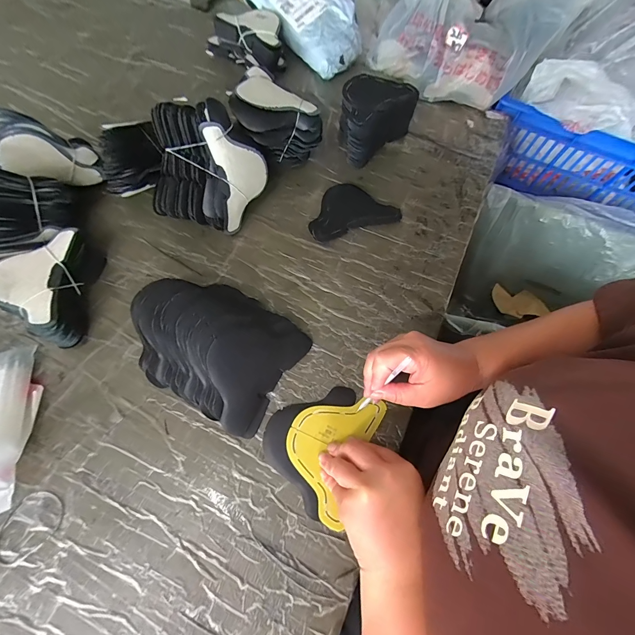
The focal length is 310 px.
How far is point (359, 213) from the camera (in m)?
0.484
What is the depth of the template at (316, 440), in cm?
34.6
